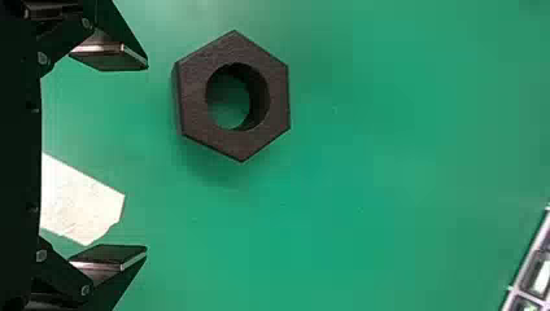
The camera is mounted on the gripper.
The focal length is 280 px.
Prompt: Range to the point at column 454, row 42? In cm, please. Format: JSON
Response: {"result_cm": 36.3}

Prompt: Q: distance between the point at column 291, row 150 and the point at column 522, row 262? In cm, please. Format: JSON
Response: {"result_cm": 49.5}

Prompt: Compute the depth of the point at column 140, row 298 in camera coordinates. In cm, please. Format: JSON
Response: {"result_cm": 24.5}

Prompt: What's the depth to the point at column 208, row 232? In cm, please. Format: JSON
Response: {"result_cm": 26.3}

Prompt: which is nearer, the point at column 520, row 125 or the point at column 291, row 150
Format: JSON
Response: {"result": "point at column 291, row 150"}

